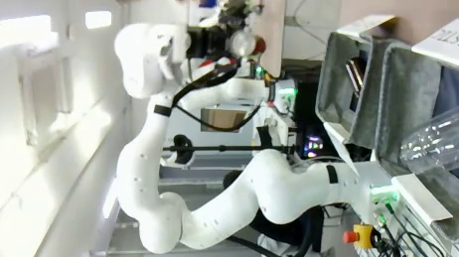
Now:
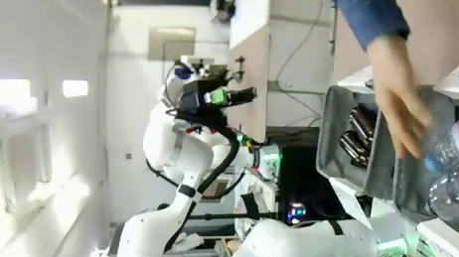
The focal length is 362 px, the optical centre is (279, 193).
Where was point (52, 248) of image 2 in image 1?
[73, 176]
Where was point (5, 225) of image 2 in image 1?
[26, 157]
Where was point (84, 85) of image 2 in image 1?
[108, 16]
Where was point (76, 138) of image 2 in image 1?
[99, 68]
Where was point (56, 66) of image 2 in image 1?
[77, 0]
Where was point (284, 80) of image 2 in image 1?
[302, 17]
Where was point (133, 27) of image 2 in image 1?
out of view
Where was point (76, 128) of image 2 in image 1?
[99, 58]
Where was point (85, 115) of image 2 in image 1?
[108, 45]
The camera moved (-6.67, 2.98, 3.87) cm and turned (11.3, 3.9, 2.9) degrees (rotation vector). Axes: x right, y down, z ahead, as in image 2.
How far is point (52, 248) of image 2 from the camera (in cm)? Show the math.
In image 1: (73, 176)
Lens distortion: too large to triangulate
Depth by eye ≈ 308.0 cm
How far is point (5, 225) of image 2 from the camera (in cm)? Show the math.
In image 1: (26, 157)
Lens distortion: too large to triangulate
Depth by eye ≈ 219.2 cm
